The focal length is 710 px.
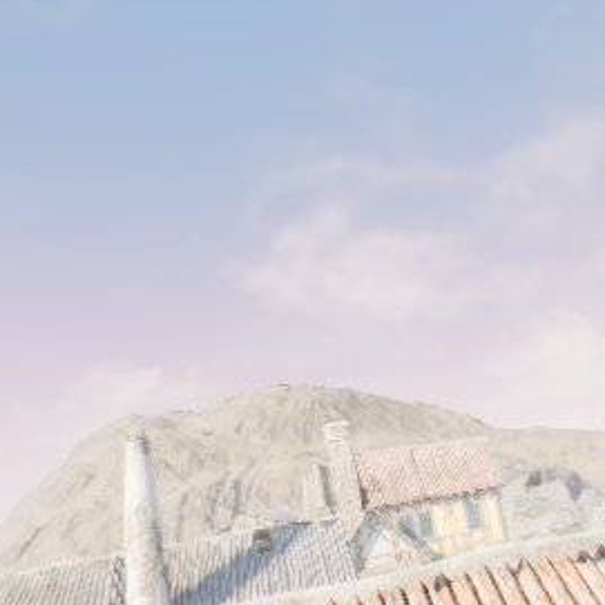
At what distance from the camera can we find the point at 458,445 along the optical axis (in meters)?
36.8

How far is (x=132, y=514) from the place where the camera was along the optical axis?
21943 mm

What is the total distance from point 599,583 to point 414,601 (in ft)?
5.12

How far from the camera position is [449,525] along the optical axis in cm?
3324

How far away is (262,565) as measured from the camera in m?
23.5

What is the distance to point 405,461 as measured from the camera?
3589 centimetres

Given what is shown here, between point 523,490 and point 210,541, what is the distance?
184 ft

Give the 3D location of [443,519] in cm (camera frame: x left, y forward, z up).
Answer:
(-696, 3336, -1100)

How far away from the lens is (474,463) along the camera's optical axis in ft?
117

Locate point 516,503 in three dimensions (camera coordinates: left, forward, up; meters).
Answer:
(-22.72, 70.71, -21.99)

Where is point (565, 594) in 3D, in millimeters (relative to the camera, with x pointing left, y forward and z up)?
(-2139, 5294, -2436)

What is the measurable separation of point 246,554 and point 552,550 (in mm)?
19934

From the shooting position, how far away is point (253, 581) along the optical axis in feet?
74.7

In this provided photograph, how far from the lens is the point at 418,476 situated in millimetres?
34672

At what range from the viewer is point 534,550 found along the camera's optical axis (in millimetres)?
5780
